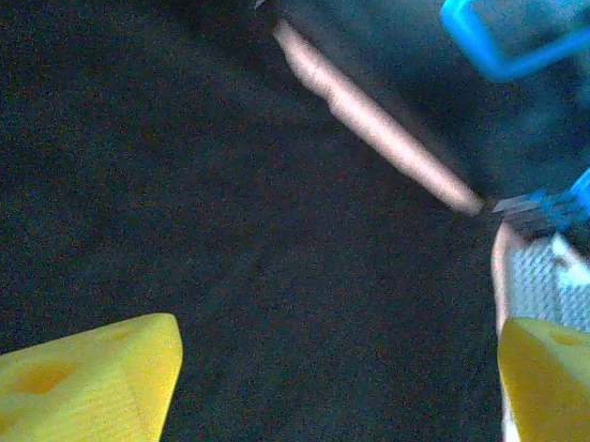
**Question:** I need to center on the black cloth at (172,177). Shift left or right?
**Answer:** Left

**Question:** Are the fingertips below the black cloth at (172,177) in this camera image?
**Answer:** Yes

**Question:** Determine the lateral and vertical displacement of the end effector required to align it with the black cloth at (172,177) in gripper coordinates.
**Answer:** Left 12.4 cm, down 6.2 cm

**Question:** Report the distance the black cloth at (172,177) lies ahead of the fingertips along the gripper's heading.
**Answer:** Around 20.7 cm

